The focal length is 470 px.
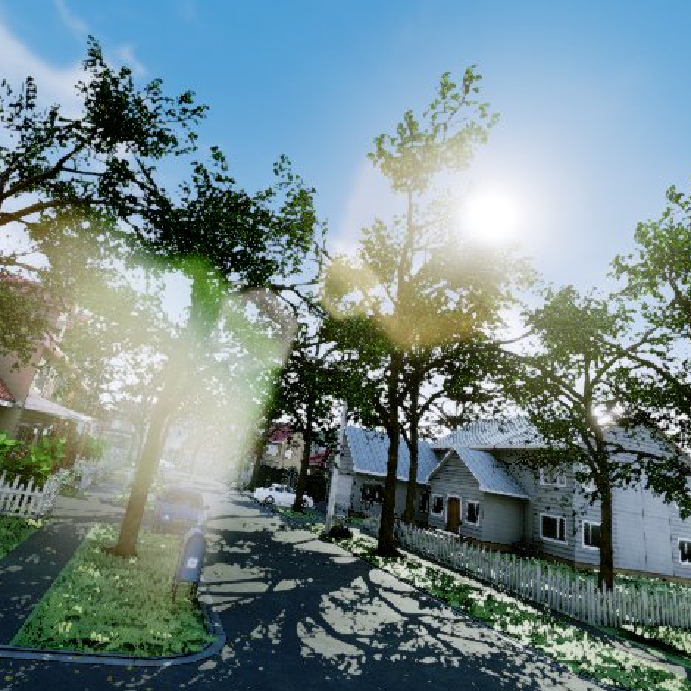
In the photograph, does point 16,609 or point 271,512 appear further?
point 271,512

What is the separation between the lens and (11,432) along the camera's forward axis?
2048 centimetres

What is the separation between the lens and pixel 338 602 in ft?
39.1

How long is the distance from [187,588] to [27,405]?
15.6 meters

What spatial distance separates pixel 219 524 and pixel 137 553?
962cm

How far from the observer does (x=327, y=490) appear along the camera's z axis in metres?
41.1

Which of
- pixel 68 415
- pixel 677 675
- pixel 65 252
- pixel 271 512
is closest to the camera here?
pixel 677 675

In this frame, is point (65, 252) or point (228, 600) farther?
point (65, 252)

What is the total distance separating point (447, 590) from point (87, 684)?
38.8 ft

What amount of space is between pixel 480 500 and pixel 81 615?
26.8 metres

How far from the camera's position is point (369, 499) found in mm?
34705

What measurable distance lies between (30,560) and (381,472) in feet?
94.2

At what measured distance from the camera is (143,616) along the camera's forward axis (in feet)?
26.1

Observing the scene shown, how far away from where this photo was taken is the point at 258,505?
34.6 meters

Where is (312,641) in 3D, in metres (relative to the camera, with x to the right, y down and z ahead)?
(-0.65, 5.21, 8.82)

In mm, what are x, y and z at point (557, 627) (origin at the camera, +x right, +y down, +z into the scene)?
(5331, 7109, 13217)

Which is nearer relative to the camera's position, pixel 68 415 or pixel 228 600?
pixel 228 600

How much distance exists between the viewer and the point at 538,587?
16.7 m

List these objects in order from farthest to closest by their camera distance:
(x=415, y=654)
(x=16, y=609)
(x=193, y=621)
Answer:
(x=415, y=654)
(x=193, y=621)
(x=16, y=609)

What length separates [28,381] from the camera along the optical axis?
21.1 m

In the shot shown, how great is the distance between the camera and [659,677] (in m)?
10.9

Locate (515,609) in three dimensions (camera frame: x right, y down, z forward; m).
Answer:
(4.71, 7.40, 14.53)

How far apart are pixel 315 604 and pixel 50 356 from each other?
19.4 metres
